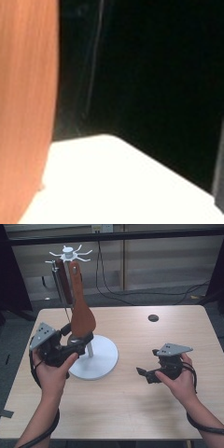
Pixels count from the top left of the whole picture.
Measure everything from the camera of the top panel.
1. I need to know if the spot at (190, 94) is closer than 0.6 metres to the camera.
No
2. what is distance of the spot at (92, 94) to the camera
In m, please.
About 1.607 metres.
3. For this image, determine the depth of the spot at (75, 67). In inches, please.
60.2 inches, roughly.
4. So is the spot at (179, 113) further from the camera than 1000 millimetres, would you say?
Yes
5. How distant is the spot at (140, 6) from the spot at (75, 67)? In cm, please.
~31.9 centimetres
